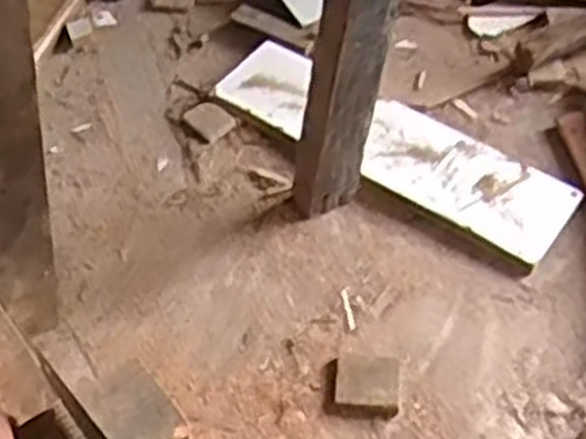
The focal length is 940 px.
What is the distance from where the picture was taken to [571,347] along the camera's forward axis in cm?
91.1

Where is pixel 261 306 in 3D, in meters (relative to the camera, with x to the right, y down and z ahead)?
(-0.031, 0.084, 0.904)

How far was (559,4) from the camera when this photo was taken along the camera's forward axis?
1199 millimetres

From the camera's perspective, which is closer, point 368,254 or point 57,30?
point 368,254

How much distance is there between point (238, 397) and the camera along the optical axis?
840 mm

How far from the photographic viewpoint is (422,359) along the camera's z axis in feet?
2.89

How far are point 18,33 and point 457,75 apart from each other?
65.8 cm

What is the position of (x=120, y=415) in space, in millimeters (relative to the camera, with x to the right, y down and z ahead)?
(-98, 112, 533)

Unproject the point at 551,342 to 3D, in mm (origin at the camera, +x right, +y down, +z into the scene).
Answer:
(243, 116, 913)

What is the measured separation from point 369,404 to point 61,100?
50.6 centimetres

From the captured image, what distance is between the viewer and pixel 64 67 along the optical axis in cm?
111.3

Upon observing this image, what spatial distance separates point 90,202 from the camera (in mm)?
975

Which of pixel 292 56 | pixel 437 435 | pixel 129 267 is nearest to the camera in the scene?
pixel 437 435

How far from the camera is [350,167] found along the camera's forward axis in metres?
0.96

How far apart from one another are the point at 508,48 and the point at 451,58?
0.07 m

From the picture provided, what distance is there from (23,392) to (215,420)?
0.27 metres

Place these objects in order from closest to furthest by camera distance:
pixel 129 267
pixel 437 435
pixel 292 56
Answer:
pixel 437 435, pixel 129 267, pixel 292 56

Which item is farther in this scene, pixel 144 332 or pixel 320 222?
pixel 320 222

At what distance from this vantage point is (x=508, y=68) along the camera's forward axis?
113.2 cm

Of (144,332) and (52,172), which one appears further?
(52,172)

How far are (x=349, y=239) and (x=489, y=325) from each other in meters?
0.16

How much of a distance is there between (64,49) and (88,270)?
1.107ft

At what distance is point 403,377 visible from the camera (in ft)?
2.81
